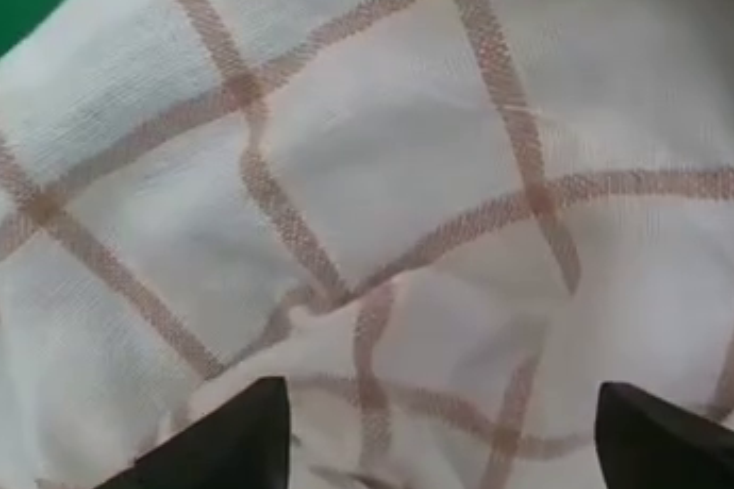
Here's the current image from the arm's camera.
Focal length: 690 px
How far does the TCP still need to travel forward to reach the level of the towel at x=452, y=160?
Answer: 61 mm
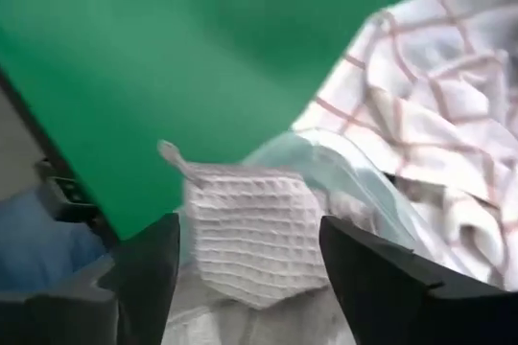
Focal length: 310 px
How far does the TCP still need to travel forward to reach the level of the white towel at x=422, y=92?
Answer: 190 mm
